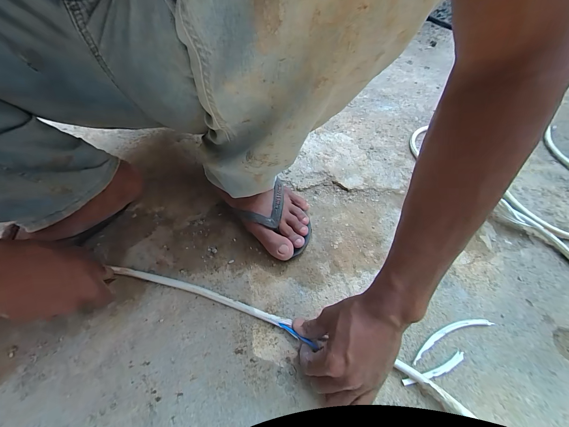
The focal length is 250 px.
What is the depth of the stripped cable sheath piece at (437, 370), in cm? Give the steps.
Edges: (404, 385), (464, 354)
Real span ≈ 8.9 cm
Span in the image = √((464 - 404)² + (385 - 354)²) = 68 px
Depth = focal length × real span / span in the image = 250 × 8.9 / 68 = 32.7 cm
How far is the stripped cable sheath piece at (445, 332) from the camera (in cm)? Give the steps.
Edges: (412, 364), (494, 323)
Real span ≈ 12.8 cm
Span in the image = √((494 - 412)² + (364 - 323)²) = 92 px
Depth = focal length × real span / span in the image = 250 × 12.8 / 92 = 34.8 cm
